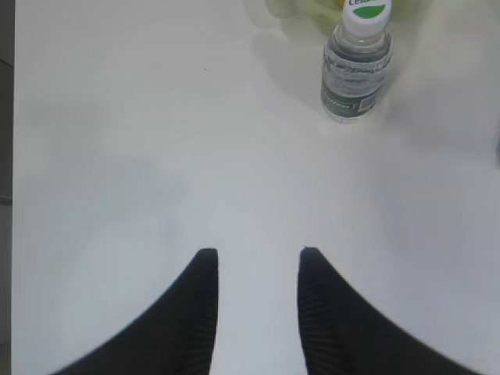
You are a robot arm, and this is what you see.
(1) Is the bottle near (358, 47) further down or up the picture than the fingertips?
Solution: Up
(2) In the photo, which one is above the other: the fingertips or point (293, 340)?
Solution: The fingertips
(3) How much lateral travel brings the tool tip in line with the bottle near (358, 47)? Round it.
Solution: Right: 3 inches
